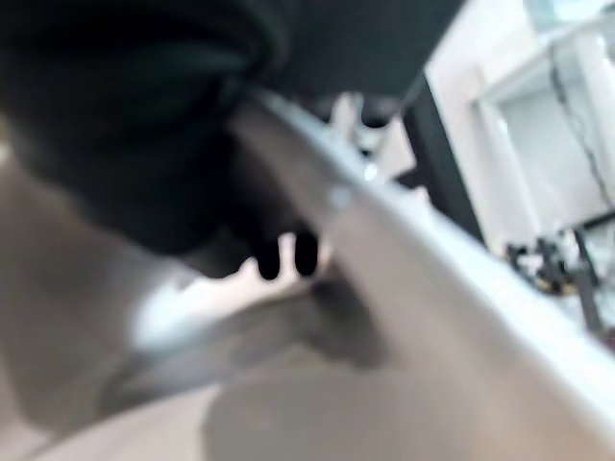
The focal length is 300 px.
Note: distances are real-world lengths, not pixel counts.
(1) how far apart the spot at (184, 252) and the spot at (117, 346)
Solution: 5.0 centimetres
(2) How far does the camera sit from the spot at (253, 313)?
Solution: 10.1 centimetres
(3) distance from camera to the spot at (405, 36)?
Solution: 5.1 centimetres
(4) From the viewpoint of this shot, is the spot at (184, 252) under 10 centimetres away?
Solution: yes
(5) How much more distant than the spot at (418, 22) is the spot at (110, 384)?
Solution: 3.8 centimetres
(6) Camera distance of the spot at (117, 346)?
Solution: 9.4 centimetres
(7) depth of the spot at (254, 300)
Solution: 10.8 centimetres
